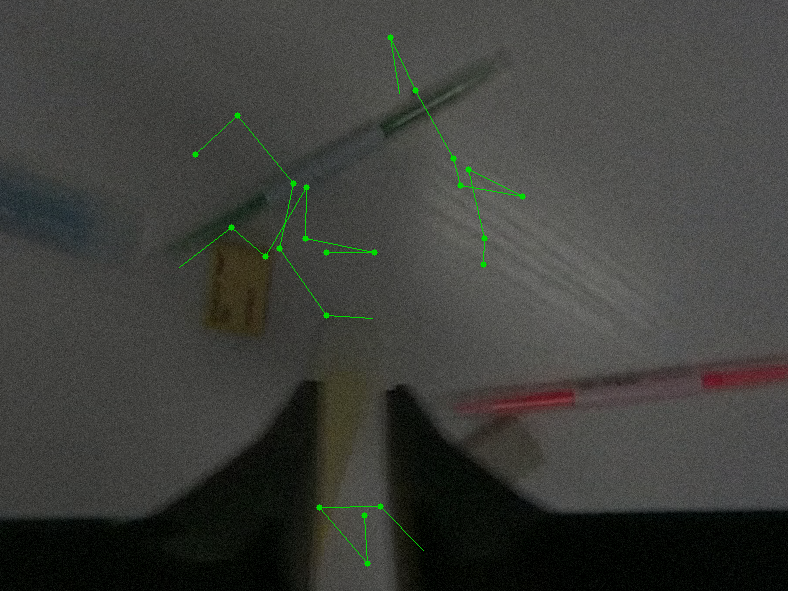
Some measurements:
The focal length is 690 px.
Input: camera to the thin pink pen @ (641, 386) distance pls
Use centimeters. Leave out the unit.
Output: 26.2
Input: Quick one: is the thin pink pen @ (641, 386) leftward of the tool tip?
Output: No.
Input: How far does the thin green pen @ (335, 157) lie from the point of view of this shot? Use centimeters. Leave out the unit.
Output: 25.2
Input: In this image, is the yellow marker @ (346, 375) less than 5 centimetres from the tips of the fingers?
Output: No.
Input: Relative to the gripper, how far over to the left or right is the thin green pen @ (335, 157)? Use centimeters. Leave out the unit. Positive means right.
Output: -0.7
